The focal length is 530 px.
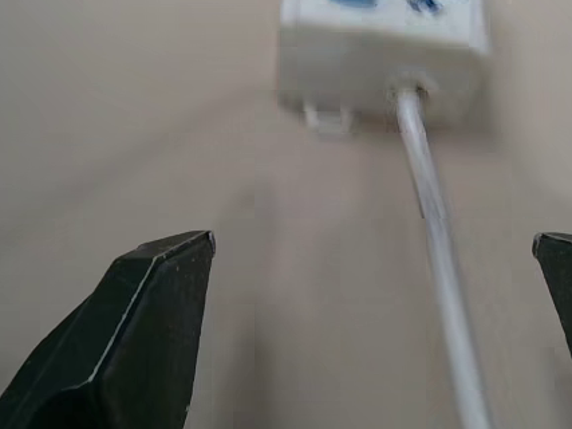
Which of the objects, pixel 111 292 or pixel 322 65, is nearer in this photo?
pixel 111 292

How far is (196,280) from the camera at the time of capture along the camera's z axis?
0.096m

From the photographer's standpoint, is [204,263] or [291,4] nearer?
[204,263]

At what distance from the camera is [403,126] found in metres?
0.159

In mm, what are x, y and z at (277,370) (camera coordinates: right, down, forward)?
(-2, 39, 134)

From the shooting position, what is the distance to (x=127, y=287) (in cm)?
7.2

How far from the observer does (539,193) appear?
168mm

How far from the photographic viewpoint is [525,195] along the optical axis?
0.167m

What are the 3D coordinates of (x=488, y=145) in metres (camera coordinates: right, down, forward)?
(0.070, -0.024, 0.177)

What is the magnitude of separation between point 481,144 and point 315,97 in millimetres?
61

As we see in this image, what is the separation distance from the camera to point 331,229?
0.156 m

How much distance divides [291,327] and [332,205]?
40 mm

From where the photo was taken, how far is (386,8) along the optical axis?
0.479ft

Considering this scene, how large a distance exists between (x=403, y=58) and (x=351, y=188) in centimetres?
4.2

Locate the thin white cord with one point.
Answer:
(441, 251)

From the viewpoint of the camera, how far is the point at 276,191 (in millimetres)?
161

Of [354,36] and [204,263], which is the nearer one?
[204,263]
